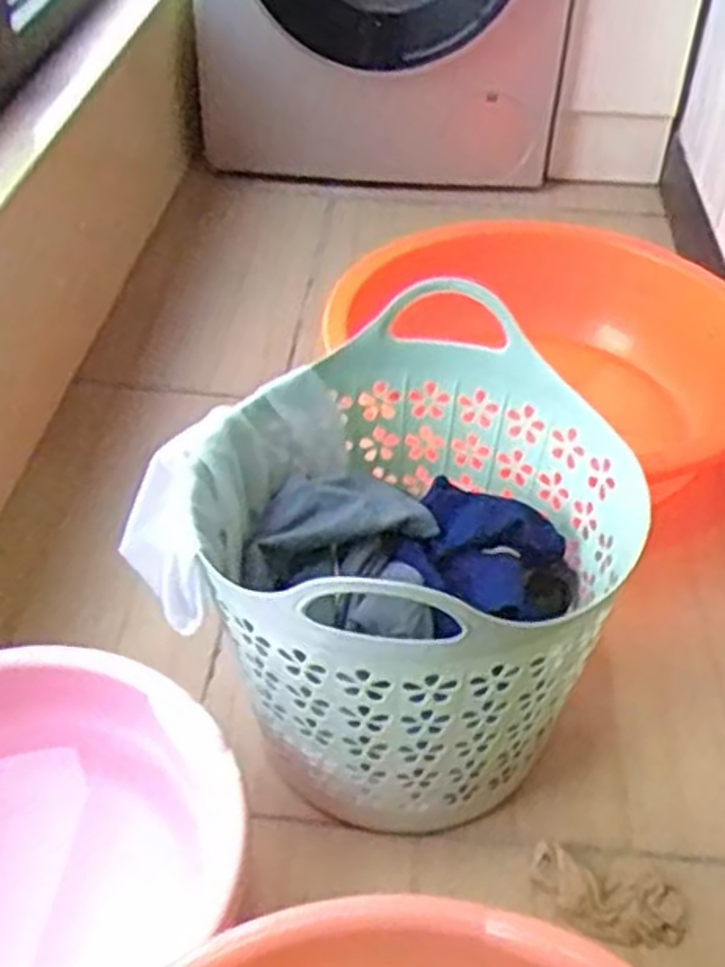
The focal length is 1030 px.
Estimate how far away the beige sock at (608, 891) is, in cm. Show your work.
Opposite edges: (529, 878), (687, 921)
Real size ≈ 13.2 cm
Size in the image = √((687 − 529)² + (921 − 878)²) = 164 px
Depth = focal length × real size / size in the image = 1030 × 13.2 / 164 = 82.9 cm
